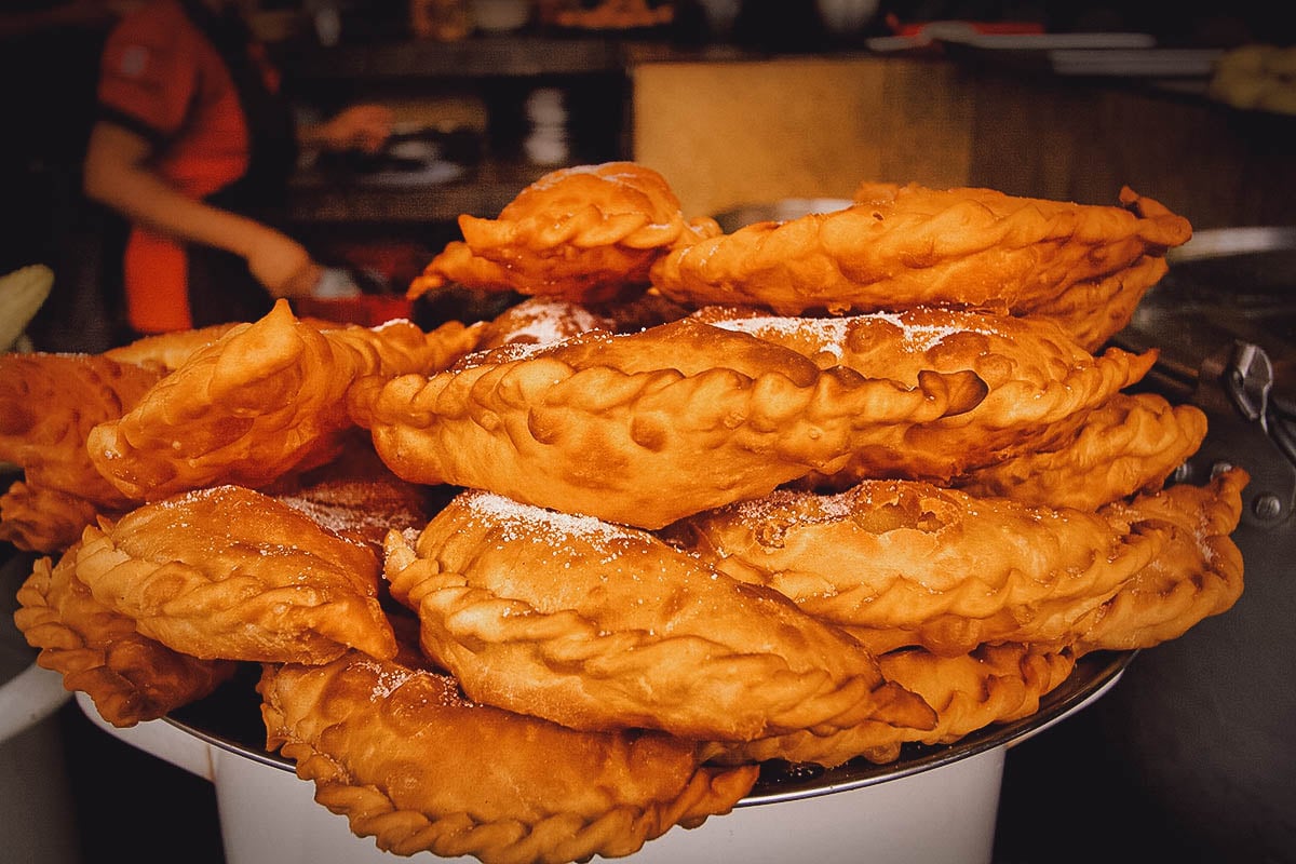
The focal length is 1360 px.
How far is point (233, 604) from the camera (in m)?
0.44
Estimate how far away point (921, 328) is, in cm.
49.5
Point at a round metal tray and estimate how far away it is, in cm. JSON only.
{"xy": [775, 781], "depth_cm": 45.2}
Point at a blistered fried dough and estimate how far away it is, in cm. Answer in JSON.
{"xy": [642, 422], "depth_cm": 43.7}
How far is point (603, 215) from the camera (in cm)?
54.1
